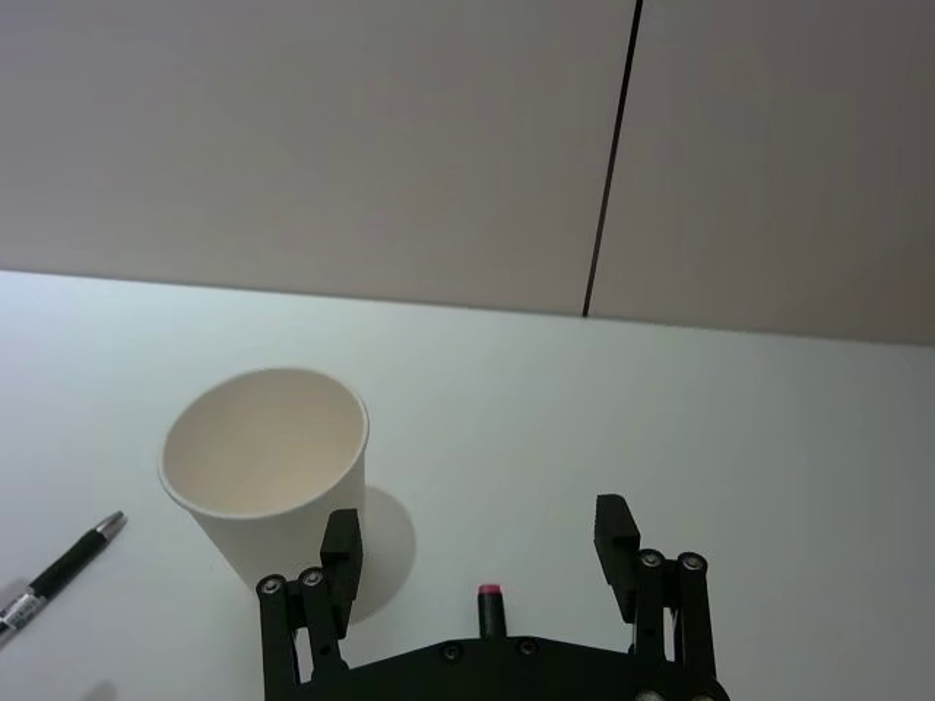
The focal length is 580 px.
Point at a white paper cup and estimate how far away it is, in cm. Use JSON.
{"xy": [265, 453], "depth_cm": 30.1}
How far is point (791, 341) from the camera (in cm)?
47.7
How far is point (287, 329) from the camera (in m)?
0.486
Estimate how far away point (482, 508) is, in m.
0.363
